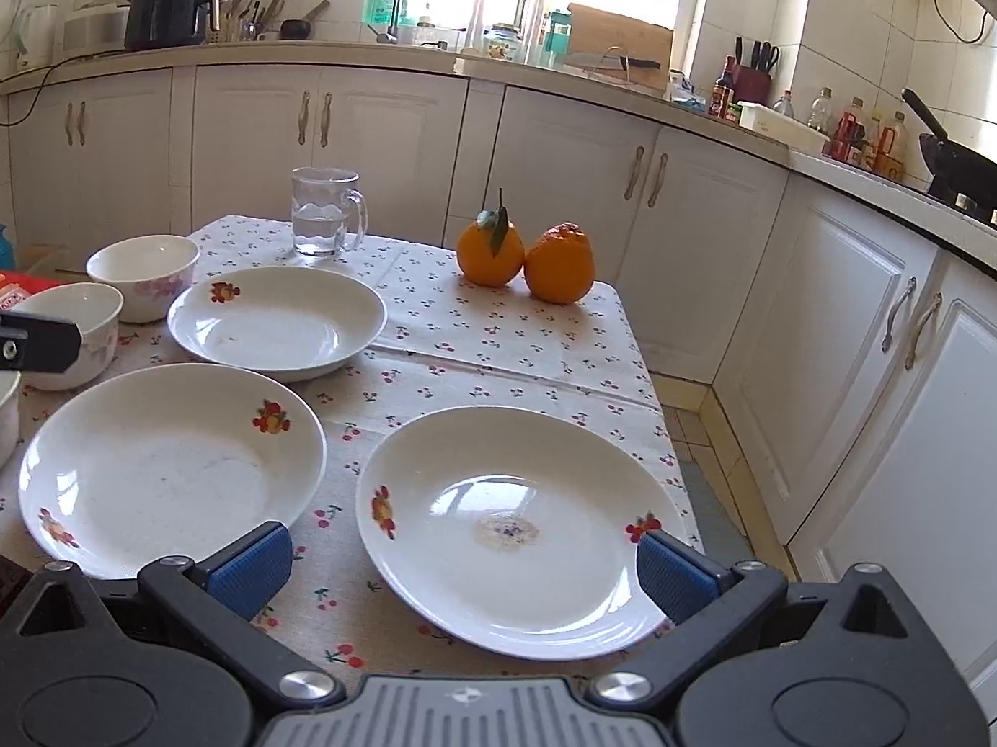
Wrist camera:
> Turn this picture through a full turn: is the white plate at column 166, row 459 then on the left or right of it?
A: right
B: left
B
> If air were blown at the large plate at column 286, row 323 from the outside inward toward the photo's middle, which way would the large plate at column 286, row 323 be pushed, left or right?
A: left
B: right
B
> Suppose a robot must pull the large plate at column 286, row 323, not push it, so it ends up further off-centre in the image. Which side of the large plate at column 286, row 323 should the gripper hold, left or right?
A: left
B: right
A
